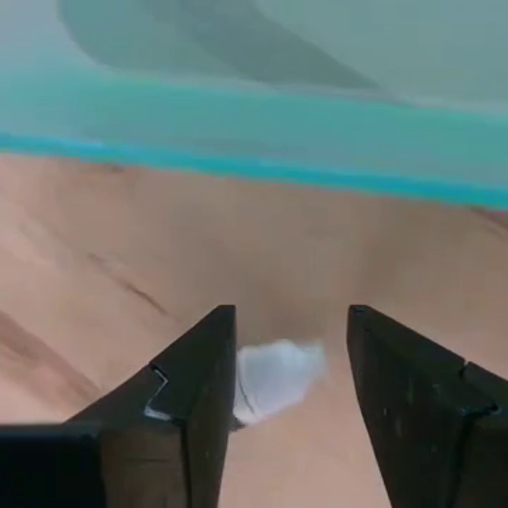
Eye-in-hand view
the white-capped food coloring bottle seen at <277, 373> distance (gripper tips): 1.8 cm
